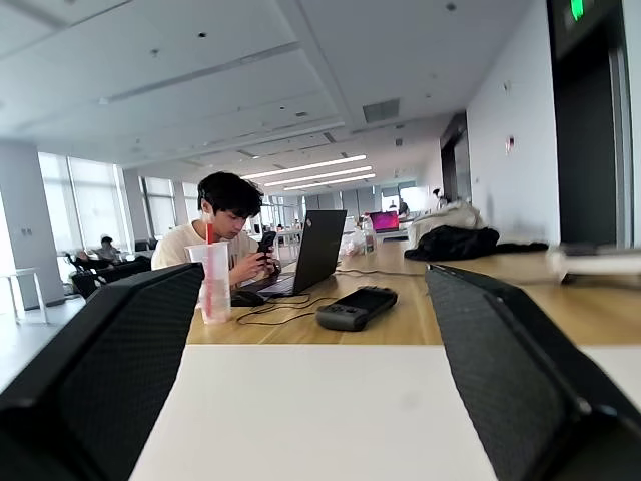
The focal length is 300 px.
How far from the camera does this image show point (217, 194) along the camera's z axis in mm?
1029

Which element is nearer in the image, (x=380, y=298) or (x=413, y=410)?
(x=413, y=410)

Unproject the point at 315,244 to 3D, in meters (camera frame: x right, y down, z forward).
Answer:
(-0.015, -0.037, 0.868)

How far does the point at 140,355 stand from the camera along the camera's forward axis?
0.222 ft

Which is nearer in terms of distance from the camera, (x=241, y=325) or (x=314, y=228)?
(x=241, y=325)

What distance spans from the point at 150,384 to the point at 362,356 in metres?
0.388

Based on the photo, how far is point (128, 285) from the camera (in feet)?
0.224

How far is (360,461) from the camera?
0.249 metres

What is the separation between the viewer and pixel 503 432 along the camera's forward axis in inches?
2.42

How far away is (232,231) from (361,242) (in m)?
0.744

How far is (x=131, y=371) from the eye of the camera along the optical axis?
6.5 cm

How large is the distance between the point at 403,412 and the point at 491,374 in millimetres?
274

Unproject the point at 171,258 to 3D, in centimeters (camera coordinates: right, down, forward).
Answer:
(-53.2, 0.5, 108.1)

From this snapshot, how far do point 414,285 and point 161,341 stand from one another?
78.3cm

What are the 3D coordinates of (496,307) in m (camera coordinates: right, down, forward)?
(0.036, 0.010, 0.063)

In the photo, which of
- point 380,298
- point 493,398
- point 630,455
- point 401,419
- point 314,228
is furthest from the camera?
point 314,228

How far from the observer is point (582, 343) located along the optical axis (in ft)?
1.300

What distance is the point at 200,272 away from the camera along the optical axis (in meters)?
0.093

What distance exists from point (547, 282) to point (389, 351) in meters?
0.480

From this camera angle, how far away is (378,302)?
60.9 centimetres

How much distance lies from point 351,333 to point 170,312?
18.48 inches

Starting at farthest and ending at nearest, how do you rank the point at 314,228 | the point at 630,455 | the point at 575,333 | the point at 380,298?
the point at 314,228, the point at 380,298, the point at 575,333, the point at 630,455

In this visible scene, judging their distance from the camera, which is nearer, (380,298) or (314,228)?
(380,298)
